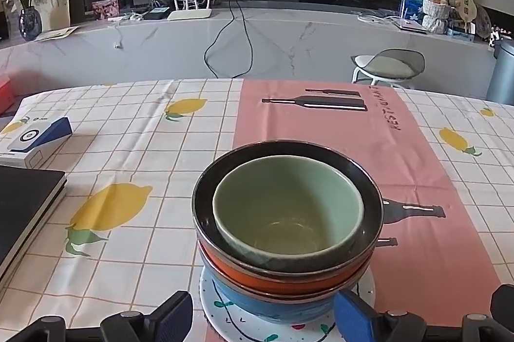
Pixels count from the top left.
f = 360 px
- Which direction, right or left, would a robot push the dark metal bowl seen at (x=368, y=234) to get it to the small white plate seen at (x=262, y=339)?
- Left
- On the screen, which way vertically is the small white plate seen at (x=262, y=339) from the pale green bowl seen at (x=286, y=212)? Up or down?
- Down
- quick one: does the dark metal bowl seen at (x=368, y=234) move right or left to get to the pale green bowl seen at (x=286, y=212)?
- Left
